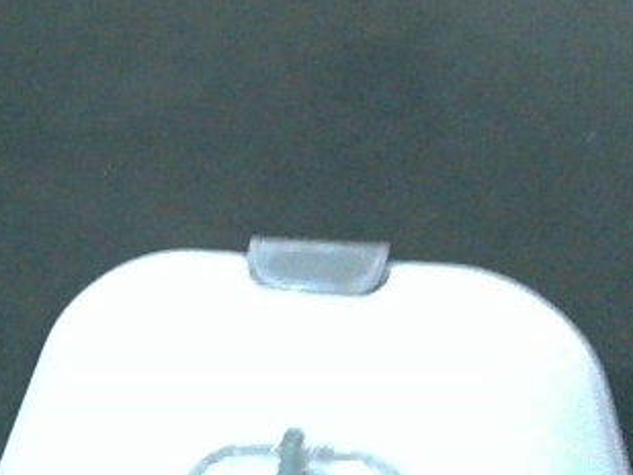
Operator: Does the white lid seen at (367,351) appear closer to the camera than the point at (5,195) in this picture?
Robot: yes
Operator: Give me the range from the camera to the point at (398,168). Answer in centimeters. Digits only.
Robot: 48.2
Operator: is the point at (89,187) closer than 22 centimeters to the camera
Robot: no
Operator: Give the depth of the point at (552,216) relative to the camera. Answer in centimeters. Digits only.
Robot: 45.4
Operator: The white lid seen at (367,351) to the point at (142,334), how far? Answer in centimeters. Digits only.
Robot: 10.1
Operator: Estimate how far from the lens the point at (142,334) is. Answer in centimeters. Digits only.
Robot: 37.7
